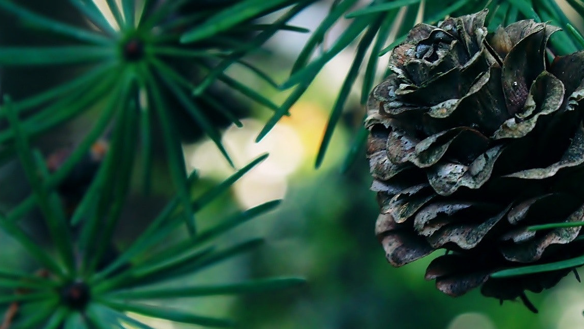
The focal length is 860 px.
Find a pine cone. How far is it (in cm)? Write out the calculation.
Pixel: (492, 155)
Edges: (454, 17), (534, 290)
Span in pixels = sqrt((534 - 454)^2 + (290 - 17)^2) = 284 px
Actual span ≈ 2.9 cm
Distance from the camera = focal length * actual span / span in pixels = 860 * 2.9 / 284 = 8.8 cm
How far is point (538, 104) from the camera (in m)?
0.087
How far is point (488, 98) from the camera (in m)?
0.088
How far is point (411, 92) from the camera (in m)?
0.089
